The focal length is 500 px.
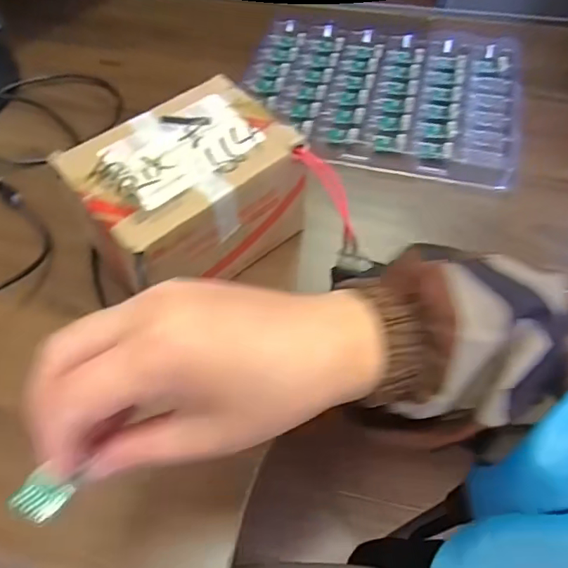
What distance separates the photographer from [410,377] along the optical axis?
19.6 centimetres

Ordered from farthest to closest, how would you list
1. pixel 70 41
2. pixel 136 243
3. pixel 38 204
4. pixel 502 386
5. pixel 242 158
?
pixel 70 41 > pixel 38 204 > pixel 242 158 > pixel 136 243 > pixel 502 386

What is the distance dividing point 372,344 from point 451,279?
0.042 m

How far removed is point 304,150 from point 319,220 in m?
0.084

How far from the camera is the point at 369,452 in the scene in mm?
969

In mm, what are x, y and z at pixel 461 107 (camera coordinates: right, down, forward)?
(170, -170, 477)

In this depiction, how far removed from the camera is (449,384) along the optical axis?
19.3cm

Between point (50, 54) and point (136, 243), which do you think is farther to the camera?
point (50, 54)

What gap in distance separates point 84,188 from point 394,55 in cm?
37.2

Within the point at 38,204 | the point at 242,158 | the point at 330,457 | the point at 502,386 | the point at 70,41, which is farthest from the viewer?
the point at 330,457

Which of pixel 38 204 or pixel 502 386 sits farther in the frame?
pixel 38 204

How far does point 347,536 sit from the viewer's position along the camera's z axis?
3.344 ft

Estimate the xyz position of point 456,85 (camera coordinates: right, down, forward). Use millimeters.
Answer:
(173, -199, 498)

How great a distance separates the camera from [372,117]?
474 millimetres

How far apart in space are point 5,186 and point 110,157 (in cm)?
16.4

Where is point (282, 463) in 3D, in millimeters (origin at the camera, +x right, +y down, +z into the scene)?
(-2, 376, 1043)

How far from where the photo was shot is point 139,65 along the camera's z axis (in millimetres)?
555

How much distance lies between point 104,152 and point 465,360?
0.265 meters

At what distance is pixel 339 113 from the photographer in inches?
18.95

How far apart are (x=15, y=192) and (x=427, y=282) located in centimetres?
38.0

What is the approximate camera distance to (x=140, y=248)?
0.292m

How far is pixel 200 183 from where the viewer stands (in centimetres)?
32.0
